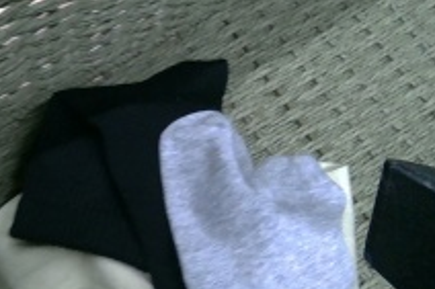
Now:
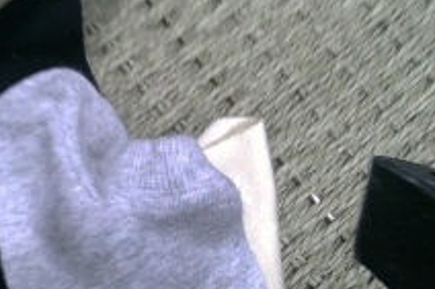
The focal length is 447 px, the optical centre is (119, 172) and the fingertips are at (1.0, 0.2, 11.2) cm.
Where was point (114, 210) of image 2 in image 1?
[261, 196]
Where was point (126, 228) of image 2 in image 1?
[267, 209]
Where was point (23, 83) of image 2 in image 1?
[187, 116]
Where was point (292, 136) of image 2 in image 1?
[364, 183]
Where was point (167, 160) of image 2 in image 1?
[300, 168]
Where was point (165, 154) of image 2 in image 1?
[299, 164]
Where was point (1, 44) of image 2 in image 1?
[171, 90]
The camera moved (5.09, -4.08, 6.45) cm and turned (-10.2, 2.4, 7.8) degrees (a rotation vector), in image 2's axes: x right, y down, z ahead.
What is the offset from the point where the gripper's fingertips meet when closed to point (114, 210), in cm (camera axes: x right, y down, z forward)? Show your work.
Match in image 1: (261, 196)
Lens distortion: small
Without the rotation = (261, 196) rotated by (10.2, -2.4, -7.8) degrees = (238, 98)
Disparity in x = 238 - 114 = 124 px
Pixels from centre = 238 - 119 = 119 px
Depth = (focal length * move right - pixels from centre * move ahead) / disparity = (447 * 5.09 - 119 * 6.45) / 124 = (2275.23 - 767.55) / 124 = 1507.68 / 124 = 12.2 cm
Right of the camera = (x - centre x) * depth / focal length = (114 - 119) * 12.2 / 447 = -0.1 cm
Down from the camera = (y - centre y) * depth / focal length = (210 - 172) * 12.2 / 447 = 1.0 cm
Offset = (right, down, depth) - fingertips = (-0.1, 1.0, 12.2) - (1.0, 0.2, 11.2) = (-1.1, 0.8, 1.0) cm
Would closing now pinch that exact spot? maybe
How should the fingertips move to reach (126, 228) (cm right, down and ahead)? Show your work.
Match in image 1: (267, 209)
Lens distortion: small
Without the rotation = (267, 209) rotated by (10.2, -2.4, -7.8) degrees = (245, 110)
Disparity in x = 245 - 126 = 119 px
Pixels from centre = 245 - 119 = 126 px
Depth = (focal length * move right - pixels from centre * move ahead) / disparity = (447 * 5.09 - 126 * 6.45) / 119 = (2275.23 - 812.7) / 119 = 1462.53 / 119 = 12.3 cm
Right of the camera = (x - centre x) * depth / focal length = (126 - 119) * 12.3 / 447 = 0.2 cm
Down from the camera = (y - centre y) * depth / focal length = (228 - 172) * 12.3 / 447 = 1.5 cm
Offset = (right, down, depth) - fingertips = (0.2, 1.5, 12.3) - (1.0, 0.2, 11.2) = (-0.8, 1.3, 1.1) cm
Would closing now pinch that exact spot? maybe
